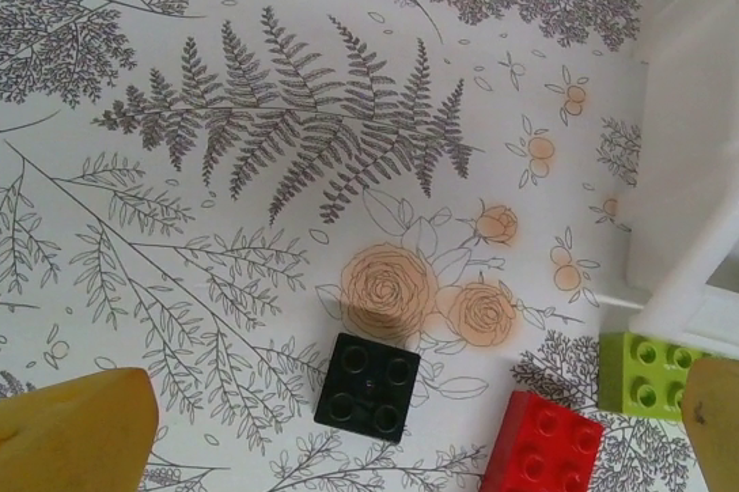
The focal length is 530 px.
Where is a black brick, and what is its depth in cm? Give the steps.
Pixel: (368, 386)
Endpoints: (355, 433), (381, 342)
Size in pixels = √((381 − 355)² + (433 − 342)²) = 95 px
Actual size ≈ 3.1 cm
Distance from the camera = focal length × actual size / size in pixels = 530 × 3.1 / 95 = 17.3 cm
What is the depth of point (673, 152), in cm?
22.2
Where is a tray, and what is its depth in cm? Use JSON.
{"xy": [703, 114], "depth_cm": 20.6}
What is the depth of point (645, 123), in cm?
26.3
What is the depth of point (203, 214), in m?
0.213
